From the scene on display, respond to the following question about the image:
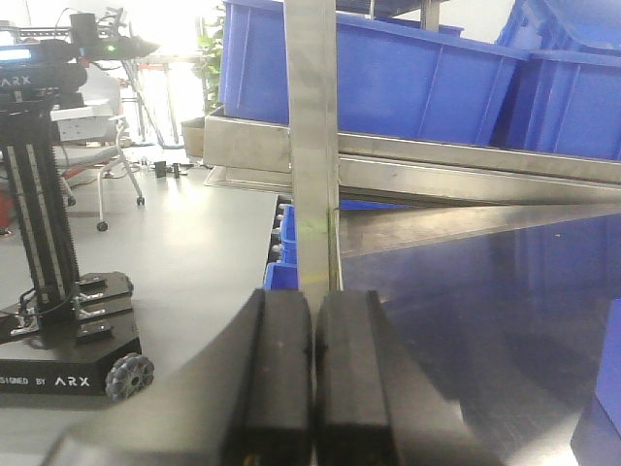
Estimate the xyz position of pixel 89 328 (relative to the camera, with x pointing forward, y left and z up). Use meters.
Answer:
(1.520, 0.654, -0.367)

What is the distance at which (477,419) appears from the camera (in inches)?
11.21

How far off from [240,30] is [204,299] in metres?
1.41

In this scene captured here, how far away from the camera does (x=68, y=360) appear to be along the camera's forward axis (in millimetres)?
1402

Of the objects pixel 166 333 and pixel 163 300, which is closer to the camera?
pixel 166 333

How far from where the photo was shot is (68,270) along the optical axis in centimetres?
155.7

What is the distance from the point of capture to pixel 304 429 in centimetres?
7.2

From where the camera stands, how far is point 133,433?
0.06 meters

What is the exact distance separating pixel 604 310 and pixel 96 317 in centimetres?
151.2

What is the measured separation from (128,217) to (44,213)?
150.3cm

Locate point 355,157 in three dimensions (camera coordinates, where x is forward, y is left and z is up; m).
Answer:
(0.674, -0.081, 0.076)

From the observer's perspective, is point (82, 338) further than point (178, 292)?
No

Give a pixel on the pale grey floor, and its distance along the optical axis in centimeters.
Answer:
[199,243], 249.0 centimeters

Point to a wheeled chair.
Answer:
[97,160]

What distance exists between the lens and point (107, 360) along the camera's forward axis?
55.69 inches

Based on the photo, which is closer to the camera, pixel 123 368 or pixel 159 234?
pixel 123 368

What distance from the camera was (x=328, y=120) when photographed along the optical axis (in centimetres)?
63.0

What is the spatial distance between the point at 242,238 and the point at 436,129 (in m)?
1.85

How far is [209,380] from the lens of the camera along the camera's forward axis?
0.08 metres
